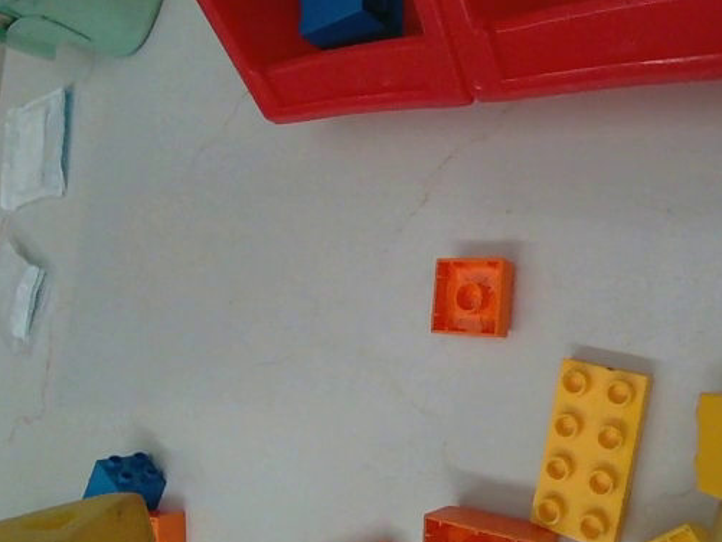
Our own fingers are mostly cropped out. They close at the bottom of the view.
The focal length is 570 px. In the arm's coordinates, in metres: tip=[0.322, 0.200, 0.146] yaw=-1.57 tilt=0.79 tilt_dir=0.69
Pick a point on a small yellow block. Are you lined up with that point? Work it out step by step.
Small yellow block: pixel (600, 401)
Spot straight below the gripper: (622, 453)
Error right in the image ≈ -0.007 m
Error up in the image ≈ 0.017 m
Image right, in the arm's axes = (cos(yaw), sin(yaw)) = (cos(-1.57), sin(-1.57)) = (0.001, -1.000)
Image up, in the arm's axes = (-sin(yaw), cos(yaw)) = (1.000, 0.001)
Move = error right × image right + error up × image up = -0.007 × (0.001, -1.000) + 0.017 × (1.000, 0.001) = (0.017, 0.007) m
Goal = tip + move = (0.322, 0.200) + (0.017, 0.007) = (0.339, 0.207) m
Distance to move = √(0.017² + 0.007²) = 0.018 m
Lined up (within 0.02 m)? 0.018 < 0.02, so yes
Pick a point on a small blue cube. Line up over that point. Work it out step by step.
Small blue cube: pixel (116, 473)
Spot straight below the gripper: (622, 453)
Error right in the image ≈ -0.301 m
Error up in the image ≈ -0.032 m
Image right, in the arm's axes = (cos(yaw), sin(yaw)) = (cos(-1.57), sin(-1.57)) = (0.001, -1.000)
Image up, in the arm's axes = (-sin(yaw), cos(yaw)) = (1.000, 0.001)
Move = error right × image right + error up × image up = -0.301 × (0.001, -1.000) + (-0.032) × (1.000, 0.001) = (-0.032, 0.301) m
Goal = tip + move = (0.322, 0.200) + (-0.032, 0.301) = (0.290, 0.501) m
Distance to move = √((-0.032)² + 0.301²) = 0.303 m
Already lined up (within 0.02 m)? 0.303 ≥ 0.02, so no
